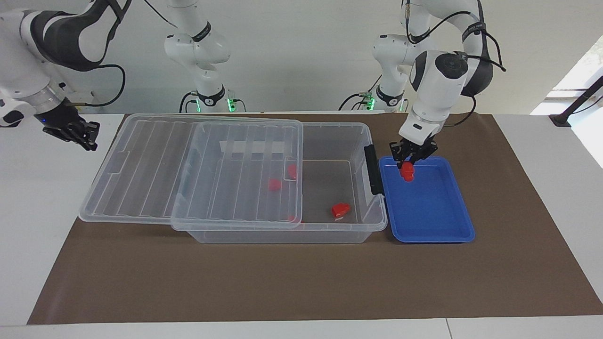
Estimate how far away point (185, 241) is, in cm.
90.5
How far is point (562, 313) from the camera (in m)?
0.811
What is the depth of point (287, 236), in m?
0.922
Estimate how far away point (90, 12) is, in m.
0.578
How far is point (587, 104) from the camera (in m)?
1.208
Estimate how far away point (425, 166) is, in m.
1.082
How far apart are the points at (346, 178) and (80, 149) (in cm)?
102.2
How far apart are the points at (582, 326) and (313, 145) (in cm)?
96.0
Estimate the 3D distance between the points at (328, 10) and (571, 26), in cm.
139.0
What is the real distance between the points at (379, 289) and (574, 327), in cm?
52.7
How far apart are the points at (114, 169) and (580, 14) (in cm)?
235.0
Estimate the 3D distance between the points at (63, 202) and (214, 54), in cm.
73.2
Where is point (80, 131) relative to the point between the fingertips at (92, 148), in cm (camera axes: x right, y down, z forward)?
2.9, -3.5, -8.0
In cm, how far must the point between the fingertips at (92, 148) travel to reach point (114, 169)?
9.2
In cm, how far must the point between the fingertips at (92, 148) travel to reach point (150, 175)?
16.2
